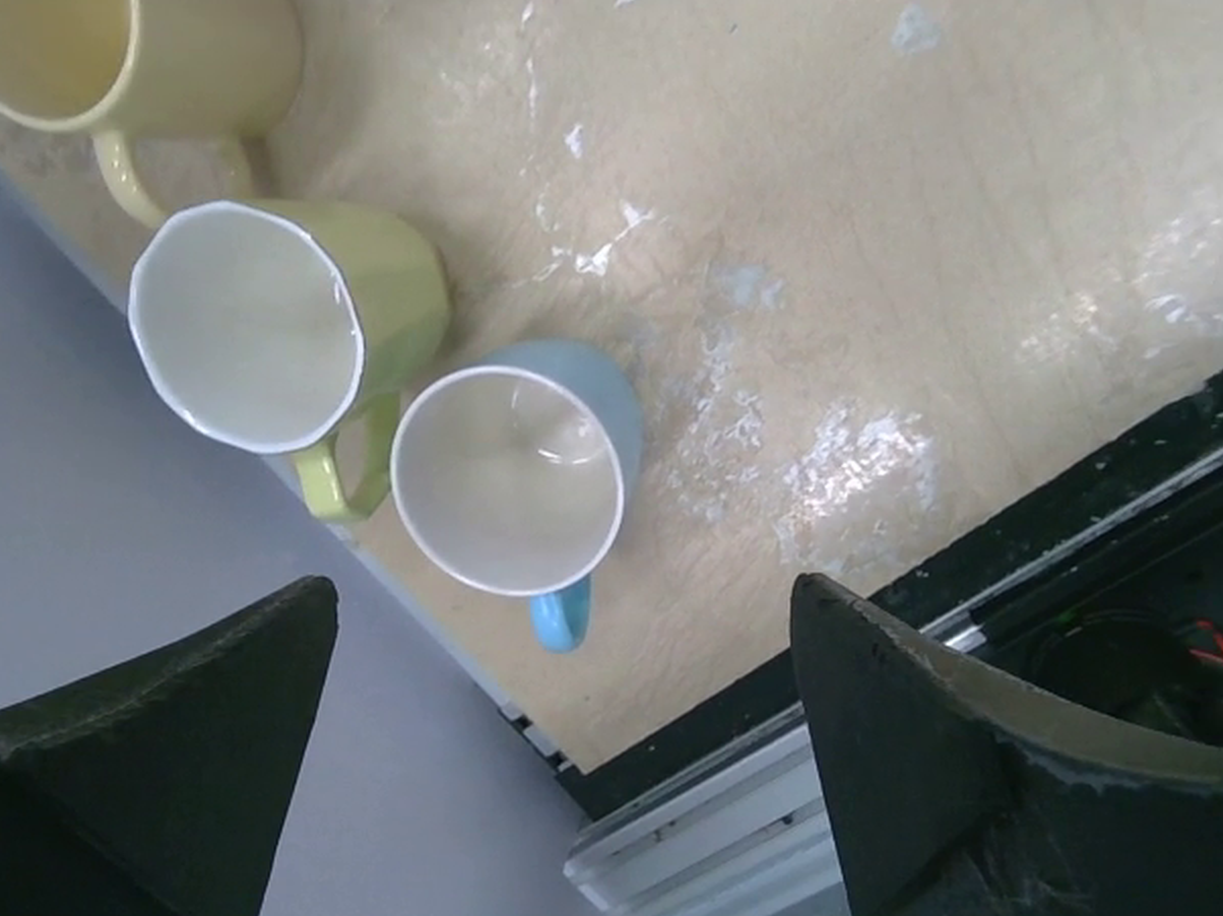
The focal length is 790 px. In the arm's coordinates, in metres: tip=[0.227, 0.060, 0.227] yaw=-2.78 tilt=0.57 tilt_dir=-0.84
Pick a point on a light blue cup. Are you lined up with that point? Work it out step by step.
Light blue cup: pixel (517, 453)
Spot straight below the gripper: (690, 378)
Offset right in the picture ≈ -0.080 m
Offset up in the picture ≈ -0.039 m
Picture right, in the arm's axes = (cos(yaw), sin(yaw)) = (cos(-2.78), sin(-2.78)) = (-0.935, -0.354)
Picture up, in the arm's axes = (-sin(yaw), cos(yaw)) = (0.354, -0.935)
Move = offset right · picture right + offset up · picture up = -0.080 · (-0.935, -0.354) + (-0.039) · (0.354, -0.935) = (0.061, 0.065) m
Goal = tip + move = (0.227, 0.060) + (0.061, 0.065) = (0.288, 0.125) m
Distance to move = √(0.061² + 0.065²) = 0.089 m
Lined up (within 0.02 m)? 0.089 ≥ 0.02, so no
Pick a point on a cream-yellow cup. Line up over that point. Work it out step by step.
Cream-yellow cup: pixel (104, 51)
Spot straight below the gripper: (690, 378)
Offset right in the picture ≈ -0.224 m
Offset up in the picture ≈ 0.129 m
Picture right, in the arm's axes = (cos(yaw), sin(yaw)) = (cos(-2.78), sin(-2.78)) = (-0.935, -0.354)
Picture up, in the arm's axes = (-sin(yaw), cos(yaw)) = (0.354, -0.935)
Move = offset right · picture right + offset up · picture up = -0.224 · (-0.935, -0.354) + 0.129 · (0.354, -0.935) = (0.255, -0.041) m
Goal = tip + move = (0.227, 0.060) + (0.255, -0.041) = (0.482, 0.019) m
Distance to move = √(0.255² + (-0.041)²) = 0.258 m
Already lined up (within 0.02 m)? 0.258 ≥ 0.02, so no
